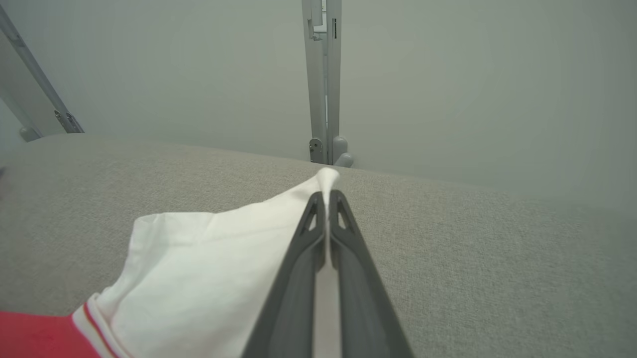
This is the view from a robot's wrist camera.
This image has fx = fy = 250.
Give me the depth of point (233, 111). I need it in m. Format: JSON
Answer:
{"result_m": 0.589}
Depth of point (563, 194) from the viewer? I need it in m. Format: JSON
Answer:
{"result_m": 0.475}
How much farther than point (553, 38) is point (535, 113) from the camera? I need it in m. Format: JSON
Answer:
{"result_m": 0.064}
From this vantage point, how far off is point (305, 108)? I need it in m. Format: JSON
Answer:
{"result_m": 0.530}
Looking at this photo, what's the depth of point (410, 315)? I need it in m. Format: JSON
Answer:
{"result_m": 0.172}
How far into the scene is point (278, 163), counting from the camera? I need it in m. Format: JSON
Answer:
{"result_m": 0.323}
